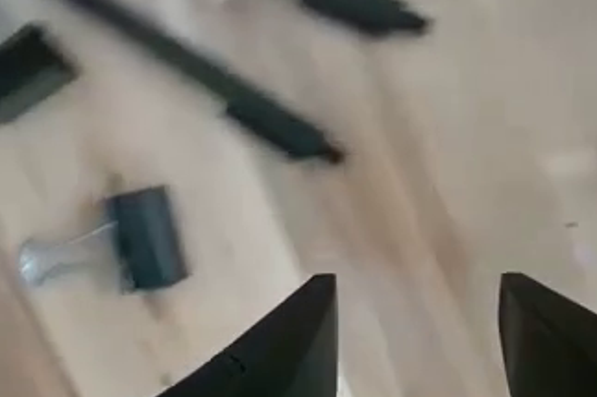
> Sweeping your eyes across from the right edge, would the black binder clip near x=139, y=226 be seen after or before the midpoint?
After
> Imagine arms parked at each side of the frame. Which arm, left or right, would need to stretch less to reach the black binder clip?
Left
